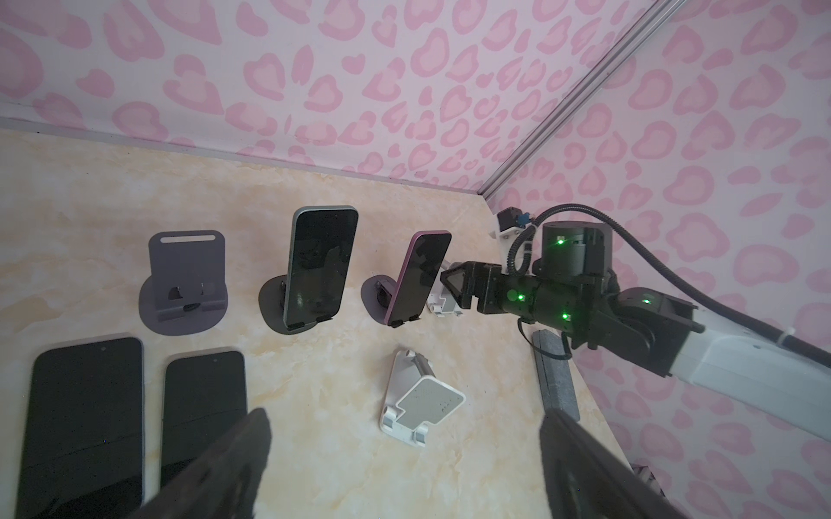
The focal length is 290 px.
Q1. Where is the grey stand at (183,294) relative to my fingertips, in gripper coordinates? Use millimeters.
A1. 219 mm left / 73 mm down / 187 mm forward

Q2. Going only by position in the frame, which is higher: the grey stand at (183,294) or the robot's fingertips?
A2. the grey stand at (183,294)

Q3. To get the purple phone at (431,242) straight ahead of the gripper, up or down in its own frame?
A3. down

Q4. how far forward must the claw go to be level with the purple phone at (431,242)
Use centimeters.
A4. 28.8 cm

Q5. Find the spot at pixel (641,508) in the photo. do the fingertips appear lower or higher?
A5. higher

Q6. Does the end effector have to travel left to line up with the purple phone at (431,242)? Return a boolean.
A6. false

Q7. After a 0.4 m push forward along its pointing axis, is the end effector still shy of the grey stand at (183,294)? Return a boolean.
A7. false

